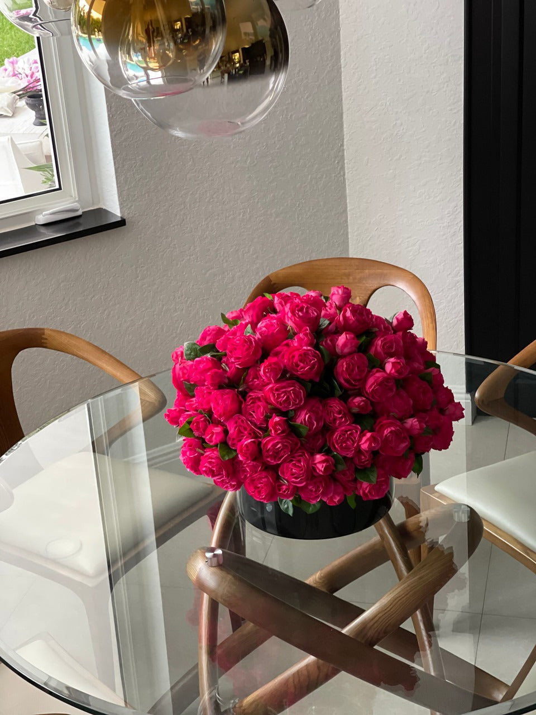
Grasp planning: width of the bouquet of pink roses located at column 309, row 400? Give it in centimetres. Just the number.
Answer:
49.9
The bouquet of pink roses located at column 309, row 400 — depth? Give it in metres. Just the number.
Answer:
2.159
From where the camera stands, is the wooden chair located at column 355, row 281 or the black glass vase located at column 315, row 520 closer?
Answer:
black glass vase
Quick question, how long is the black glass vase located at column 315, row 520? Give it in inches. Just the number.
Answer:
10.5
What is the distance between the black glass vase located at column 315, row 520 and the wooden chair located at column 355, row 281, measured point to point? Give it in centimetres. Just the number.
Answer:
124.3
